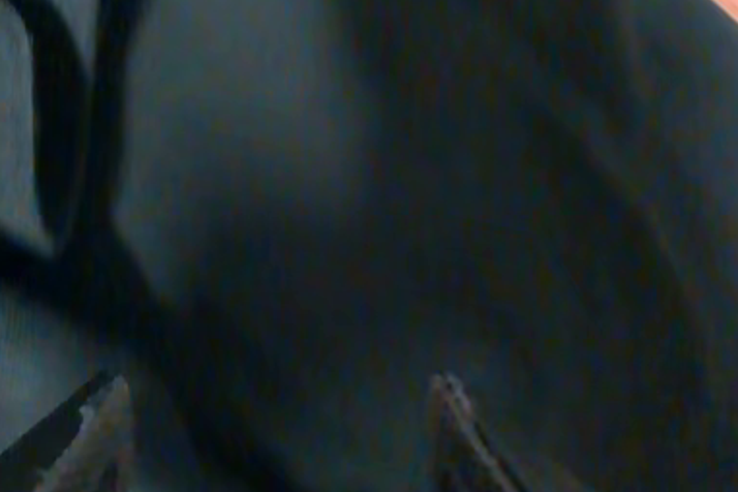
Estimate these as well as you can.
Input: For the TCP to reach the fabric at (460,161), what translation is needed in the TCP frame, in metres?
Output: Estimate: 0.046 meters right, 0.011 meters up and 0.078 meters forward.
